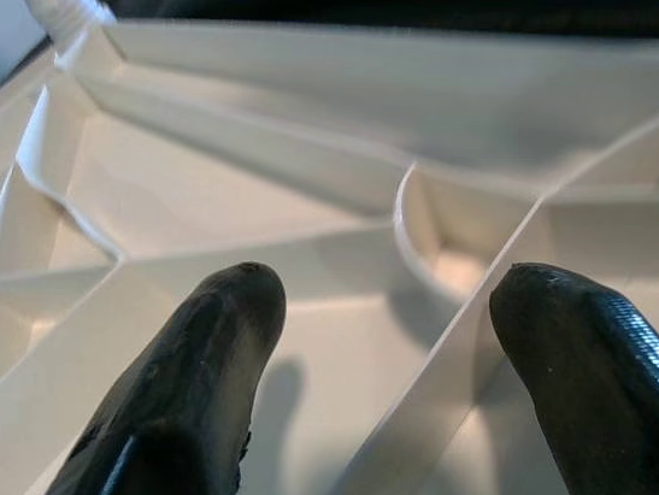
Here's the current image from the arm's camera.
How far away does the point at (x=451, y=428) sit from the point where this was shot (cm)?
The point at (x=451, y=428) has a depth from the camera of 11.1cm.
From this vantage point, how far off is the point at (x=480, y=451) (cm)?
The camera is separated from the point at (x=480, y=451) by 10.7cm.
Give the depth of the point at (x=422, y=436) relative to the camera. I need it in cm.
The point at (x=422, y=436) lies at roughly 10.9cm from the camera.
